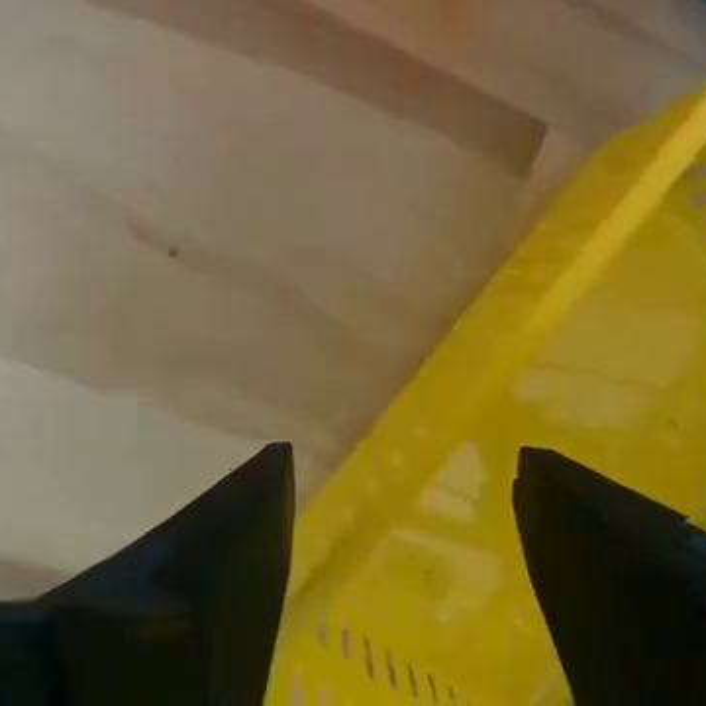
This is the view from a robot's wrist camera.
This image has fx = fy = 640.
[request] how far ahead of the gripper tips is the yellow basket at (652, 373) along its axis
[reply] ~53 mm
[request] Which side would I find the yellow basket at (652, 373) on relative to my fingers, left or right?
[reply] right
